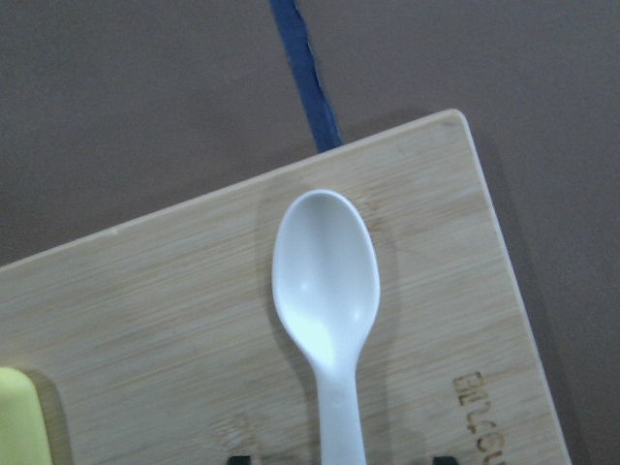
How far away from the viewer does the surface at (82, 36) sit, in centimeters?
about 15.9 cm
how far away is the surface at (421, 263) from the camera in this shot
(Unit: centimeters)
about 15.4 cm
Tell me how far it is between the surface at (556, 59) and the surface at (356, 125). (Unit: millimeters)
about 76 mm
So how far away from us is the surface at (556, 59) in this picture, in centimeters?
about 16.3 cm
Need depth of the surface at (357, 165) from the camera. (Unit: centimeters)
about 15.1 cm
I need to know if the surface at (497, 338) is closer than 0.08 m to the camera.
no
